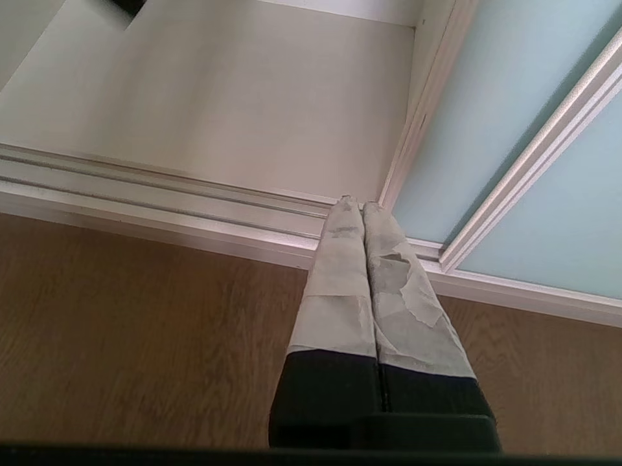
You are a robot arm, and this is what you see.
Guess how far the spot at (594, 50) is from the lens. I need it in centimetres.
32.2 cm
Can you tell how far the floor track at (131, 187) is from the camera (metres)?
0.681 m
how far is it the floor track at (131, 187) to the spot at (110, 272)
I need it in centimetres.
14.2 cm
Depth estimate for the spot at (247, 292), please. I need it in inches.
26.8 in
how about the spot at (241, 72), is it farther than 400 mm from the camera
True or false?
true
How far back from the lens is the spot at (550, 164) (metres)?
0.384 m
